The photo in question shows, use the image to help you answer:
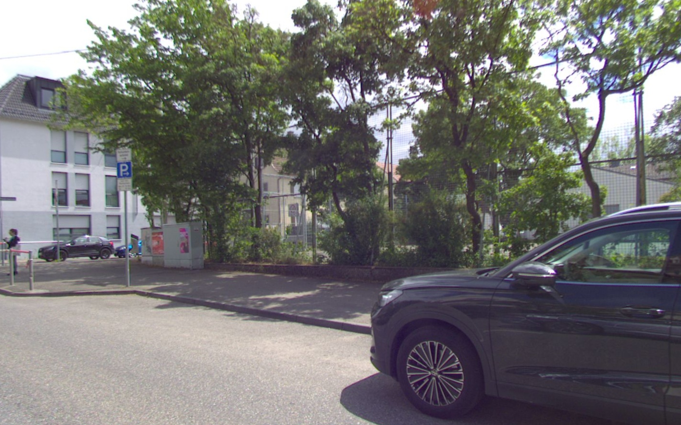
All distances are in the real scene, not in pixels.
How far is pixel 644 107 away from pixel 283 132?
32.5ft

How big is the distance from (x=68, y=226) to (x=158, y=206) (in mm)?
16513

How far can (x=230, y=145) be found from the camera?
55.3 ft

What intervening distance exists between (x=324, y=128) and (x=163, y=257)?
8544 millimetres

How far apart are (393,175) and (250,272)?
530 cm

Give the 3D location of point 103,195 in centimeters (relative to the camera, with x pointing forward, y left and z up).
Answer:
(3404, 1700, 121)

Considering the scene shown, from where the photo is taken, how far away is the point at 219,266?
15.7 m

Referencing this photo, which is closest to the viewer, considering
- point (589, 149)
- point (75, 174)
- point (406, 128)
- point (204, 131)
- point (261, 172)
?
point (589, 149)

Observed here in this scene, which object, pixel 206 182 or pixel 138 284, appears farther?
pixel 206 182

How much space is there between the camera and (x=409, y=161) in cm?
1148

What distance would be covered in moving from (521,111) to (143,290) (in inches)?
377

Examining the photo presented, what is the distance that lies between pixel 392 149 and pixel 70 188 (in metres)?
27.7

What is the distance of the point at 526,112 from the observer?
9.55 metres

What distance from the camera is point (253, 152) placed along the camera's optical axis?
15132 millimetres

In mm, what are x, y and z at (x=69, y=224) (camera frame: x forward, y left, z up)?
(32250, 18480, -817)

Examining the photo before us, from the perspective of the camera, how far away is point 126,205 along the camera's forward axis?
35.2 metres

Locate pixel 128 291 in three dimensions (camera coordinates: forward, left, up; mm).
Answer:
(11631, 5213, -1885)

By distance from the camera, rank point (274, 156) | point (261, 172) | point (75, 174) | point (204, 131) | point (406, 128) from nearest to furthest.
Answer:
point (406, 128) → point (274, 156) → point (204, 131) → point (261, 172) → point (75, 174)

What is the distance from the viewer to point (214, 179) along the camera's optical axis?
14959 mm

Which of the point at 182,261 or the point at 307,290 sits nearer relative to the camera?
the point at 307,290

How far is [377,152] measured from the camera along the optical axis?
1273cm

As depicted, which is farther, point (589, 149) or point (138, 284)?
point (138, 284)

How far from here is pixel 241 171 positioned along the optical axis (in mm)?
15449
